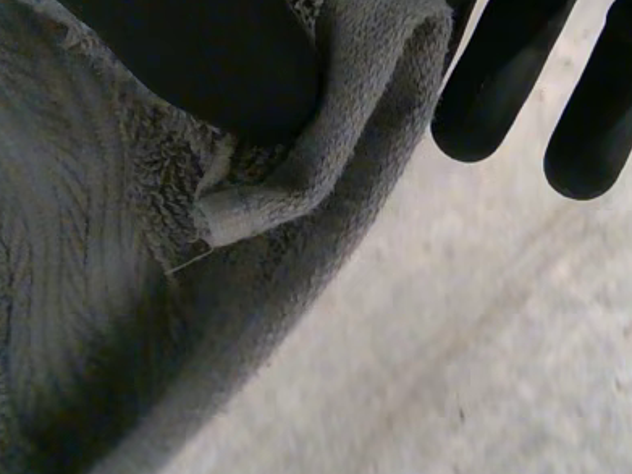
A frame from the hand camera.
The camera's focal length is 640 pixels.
Input: Determine whether the surface at (461, 458) is positioned at a distance of less than 13 in from the camera. Answer yes or no.
Output: No
Input: distance the surface at (320, 353) and the surface at (584, 334)
(Unit: inches)
Output: 12.0 in
Input: How far away does the surface at (584, 334) sit from the point where this was shot? (Unit: inches)
Output: 26.8 in
Input: Along the viewing direction, how far away is the surface at (364, 324)? (Unit: inches)
Output: 30.6 in
Input: Range to the surface at (453, 473)? (Unit: inches)
Output: 26.6 in
Input: What's the distance between the surface at (233, 440) and the surface at (453, 473)? (Unit: inches)
Output: 10.2 in
Input: Distance of the surface at (233, 440) from the lens? (Unit: inches)
Output: 30.6 in
Input: Depth of the surface at (320, 353) from the viewer? (Unit: inches)
Output: 30.8 in
